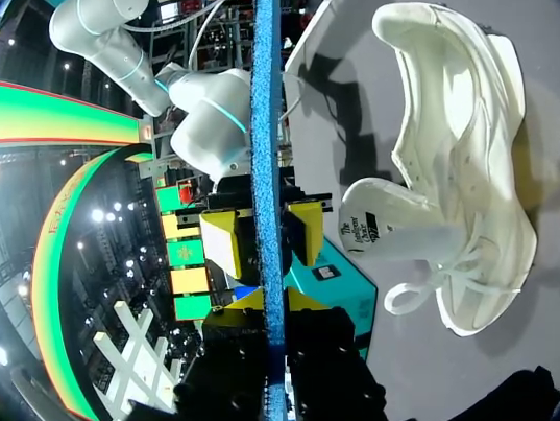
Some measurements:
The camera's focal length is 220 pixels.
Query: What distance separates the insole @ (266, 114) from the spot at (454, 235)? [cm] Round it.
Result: Best guess: 11 cm.
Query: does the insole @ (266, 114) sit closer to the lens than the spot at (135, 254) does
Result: yes
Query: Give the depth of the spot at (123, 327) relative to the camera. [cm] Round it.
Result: Roughly 431 cm from the viewpoint.
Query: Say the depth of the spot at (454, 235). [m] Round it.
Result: 0.09 m or so.
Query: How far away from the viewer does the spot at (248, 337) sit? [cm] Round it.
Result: 8 cm, roughly.
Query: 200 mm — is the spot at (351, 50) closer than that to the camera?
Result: no
